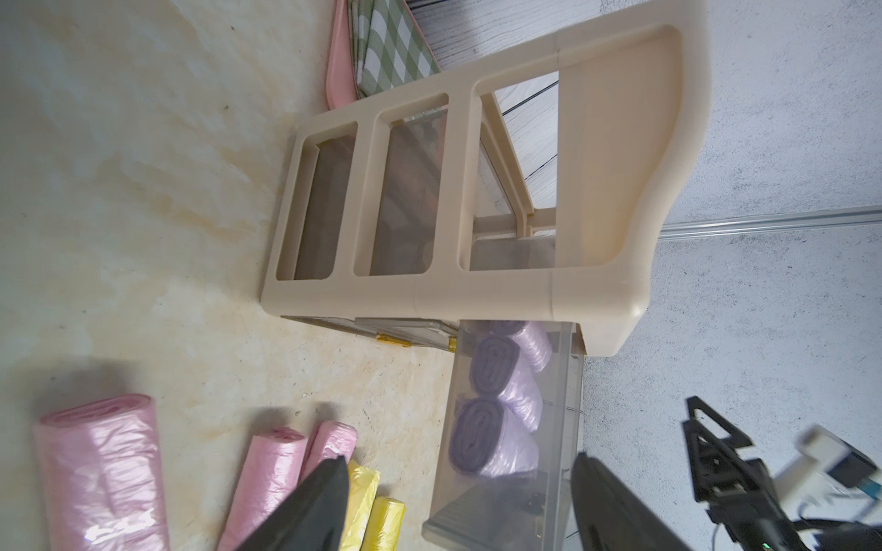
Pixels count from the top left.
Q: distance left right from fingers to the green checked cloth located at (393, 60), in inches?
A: Close to 2.7 in left.
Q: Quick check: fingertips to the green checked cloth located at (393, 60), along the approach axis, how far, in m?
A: Roughly 0.384 m ahead of the tips.
